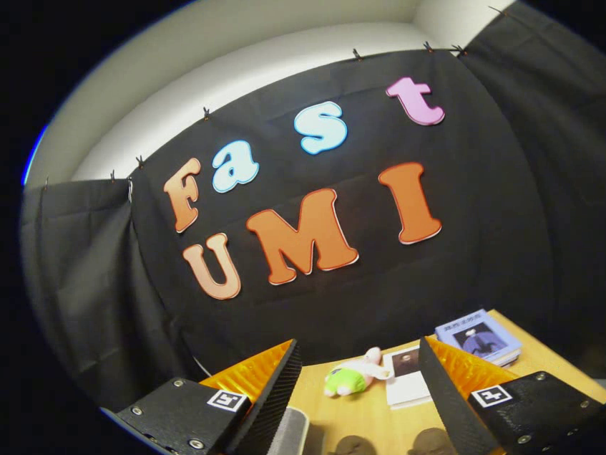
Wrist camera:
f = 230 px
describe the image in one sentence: A fisheye view past two gripper jaws shows a table with a few items on it, in front of a black cloth with colourful letters spelling "Fast UMI".
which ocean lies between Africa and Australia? The Indian Ocean lies between Africa and Australia.
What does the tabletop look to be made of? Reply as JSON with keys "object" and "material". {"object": "tabletop", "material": "wood"}
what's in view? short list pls gripper jaws, coded markers, table, plush toy, blue book or box, white card or booklet, black cloth, colourful letters
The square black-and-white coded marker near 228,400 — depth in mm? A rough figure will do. 66
